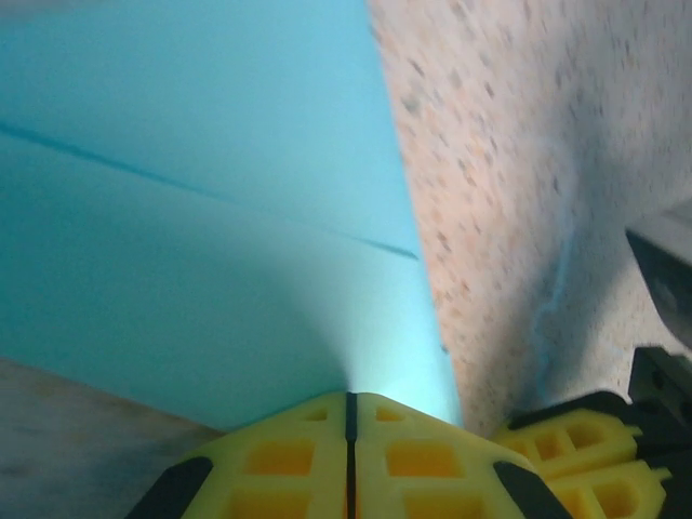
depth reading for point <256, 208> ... 0.070m
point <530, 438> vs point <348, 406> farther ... Point <530, 438>
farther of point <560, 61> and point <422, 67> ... Point <560, 61>
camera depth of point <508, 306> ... 0.134m
